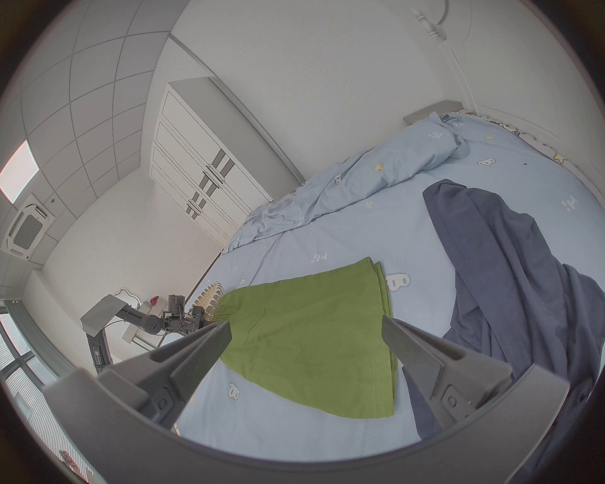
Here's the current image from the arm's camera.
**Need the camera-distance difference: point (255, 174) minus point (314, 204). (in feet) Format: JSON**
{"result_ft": 2.2}

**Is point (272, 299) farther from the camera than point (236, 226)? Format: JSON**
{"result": false}

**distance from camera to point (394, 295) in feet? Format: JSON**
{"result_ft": 0.8}

